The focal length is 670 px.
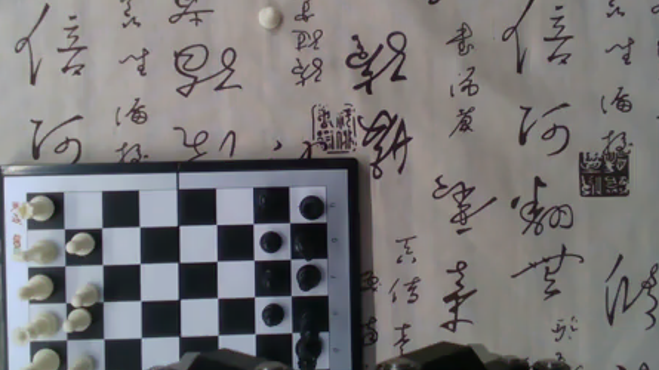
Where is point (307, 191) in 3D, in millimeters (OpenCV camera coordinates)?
(-14, 4, 408)

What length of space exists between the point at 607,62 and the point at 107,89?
0.315 metres

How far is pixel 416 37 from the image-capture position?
1.374ft

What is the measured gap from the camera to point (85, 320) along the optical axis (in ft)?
1.328

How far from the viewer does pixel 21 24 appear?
16.55 inches

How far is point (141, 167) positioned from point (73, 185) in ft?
0.137

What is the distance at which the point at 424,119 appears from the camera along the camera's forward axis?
0.420 metres

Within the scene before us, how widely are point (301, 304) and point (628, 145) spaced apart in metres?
0.228

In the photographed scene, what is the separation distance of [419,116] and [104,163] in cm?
19.6

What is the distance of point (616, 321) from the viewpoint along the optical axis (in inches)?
16.64

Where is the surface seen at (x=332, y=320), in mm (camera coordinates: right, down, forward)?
(2, 83, 411)

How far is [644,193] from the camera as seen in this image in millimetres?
421

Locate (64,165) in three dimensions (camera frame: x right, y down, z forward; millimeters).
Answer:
(-161, -12, 411)

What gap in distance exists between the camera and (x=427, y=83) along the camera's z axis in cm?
41.9

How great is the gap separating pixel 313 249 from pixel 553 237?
0.152m

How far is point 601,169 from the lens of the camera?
42.0 cm

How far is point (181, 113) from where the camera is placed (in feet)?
1.384

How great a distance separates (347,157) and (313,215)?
4.1 cm
